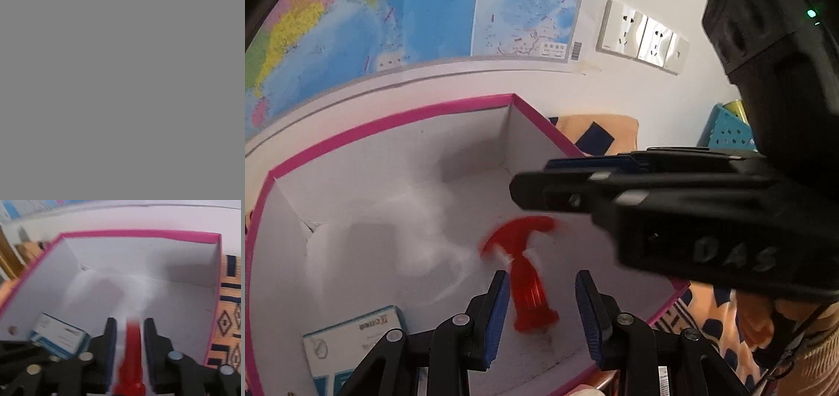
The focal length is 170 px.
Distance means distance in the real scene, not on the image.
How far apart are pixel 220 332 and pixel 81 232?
0.912 feet

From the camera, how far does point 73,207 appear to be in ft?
1.034

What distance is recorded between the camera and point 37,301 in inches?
11.96

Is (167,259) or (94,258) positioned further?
(94,258)

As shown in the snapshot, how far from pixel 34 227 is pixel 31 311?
1.022 feet

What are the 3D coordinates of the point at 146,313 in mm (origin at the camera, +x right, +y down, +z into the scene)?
(40, 25, 267)

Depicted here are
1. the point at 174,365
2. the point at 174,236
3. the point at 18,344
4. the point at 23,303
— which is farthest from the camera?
the point at 23,303

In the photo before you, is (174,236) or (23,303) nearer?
(174,236)

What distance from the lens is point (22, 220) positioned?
1.530ft

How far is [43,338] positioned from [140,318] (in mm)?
173

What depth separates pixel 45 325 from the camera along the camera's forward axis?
0.296 m

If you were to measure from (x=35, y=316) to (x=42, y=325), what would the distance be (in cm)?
2.3

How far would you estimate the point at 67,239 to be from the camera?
1.045 ft

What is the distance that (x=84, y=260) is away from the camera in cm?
35.3

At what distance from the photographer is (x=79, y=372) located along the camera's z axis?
0.073m

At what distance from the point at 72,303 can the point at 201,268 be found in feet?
0.803

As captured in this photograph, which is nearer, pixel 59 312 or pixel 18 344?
pixel 18 344

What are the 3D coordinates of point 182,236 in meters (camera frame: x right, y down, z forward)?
(0.079, -0.077, 0.197)

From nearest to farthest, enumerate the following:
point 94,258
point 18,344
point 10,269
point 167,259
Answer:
point 18,344
point 167,259
point 94,258
point 10,269

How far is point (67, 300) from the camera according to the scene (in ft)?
1.130

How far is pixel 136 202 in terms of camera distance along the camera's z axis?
0.789 ft

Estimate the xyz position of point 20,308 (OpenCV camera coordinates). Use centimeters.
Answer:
(-18.0, 2.2, 27.2)

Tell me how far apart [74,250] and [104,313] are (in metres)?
0.148
